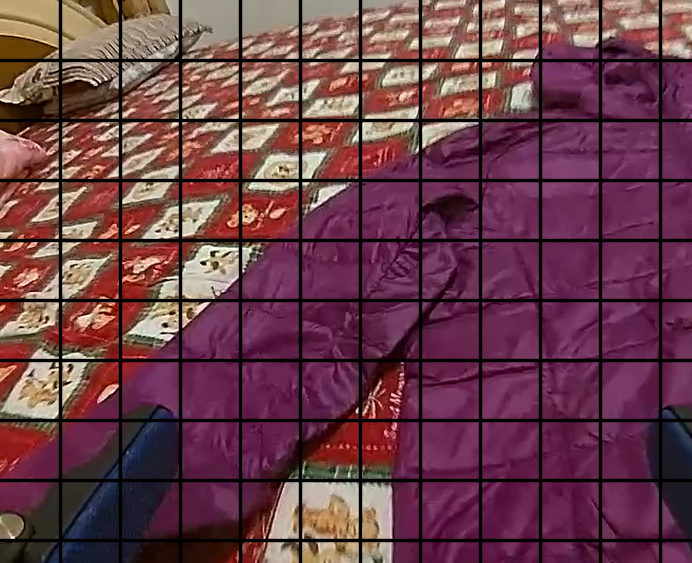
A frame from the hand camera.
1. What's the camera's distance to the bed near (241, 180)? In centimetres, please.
64.8 cm.
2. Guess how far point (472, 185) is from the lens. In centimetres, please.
44.6 cm.
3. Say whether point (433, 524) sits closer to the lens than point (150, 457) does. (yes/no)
No.
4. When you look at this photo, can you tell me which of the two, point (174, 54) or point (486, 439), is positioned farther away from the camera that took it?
Point (174, 54).
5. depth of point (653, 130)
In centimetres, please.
45.1 cm.
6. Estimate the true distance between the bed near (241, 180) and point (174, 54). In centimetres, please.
109.7 cm.
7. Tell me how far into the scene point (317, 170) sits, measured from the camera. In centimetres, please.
62.7 cm.
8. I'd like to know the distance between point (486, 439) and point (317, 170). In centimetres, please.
42.5 cm.
